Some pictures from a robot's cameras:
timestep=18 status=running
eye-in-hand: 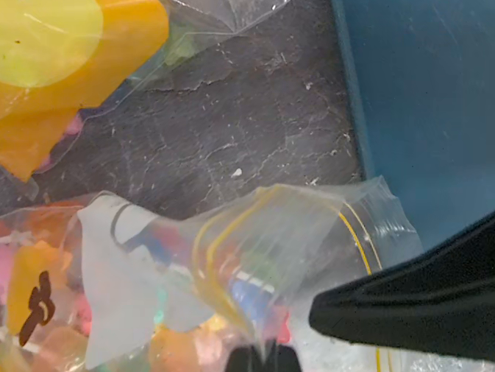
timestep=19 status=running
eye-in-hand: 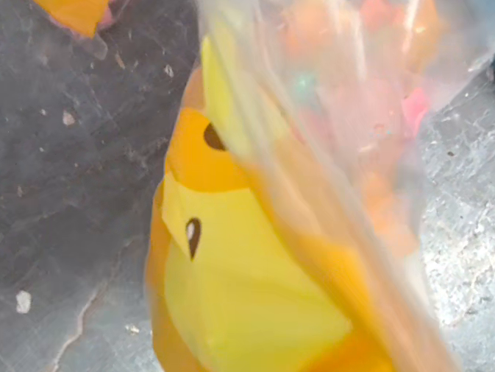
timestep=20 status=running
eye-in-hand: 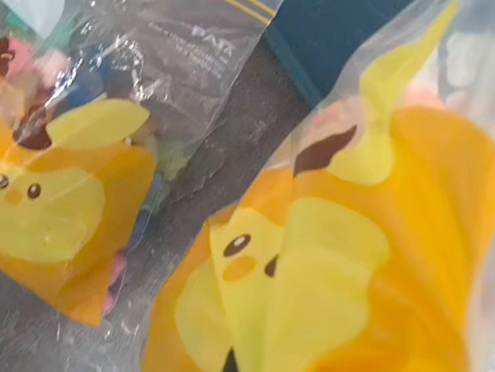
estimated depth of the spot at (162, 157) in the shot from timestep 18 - 10 in
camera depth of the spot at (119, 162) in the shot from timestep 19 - 8 in
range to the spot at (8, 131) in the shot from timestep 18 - 8 in
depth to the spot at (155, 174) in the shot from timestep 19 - 8 in
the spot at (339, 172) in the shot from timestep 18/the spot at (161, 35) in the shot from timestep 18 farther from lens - the spot at (339, 172) in the shot from timestep 18
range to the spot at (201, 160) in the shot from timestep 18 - 10 in
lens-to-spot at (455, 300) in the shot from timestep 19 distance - 9 in
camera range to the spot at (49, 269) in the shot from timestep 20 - 11 in
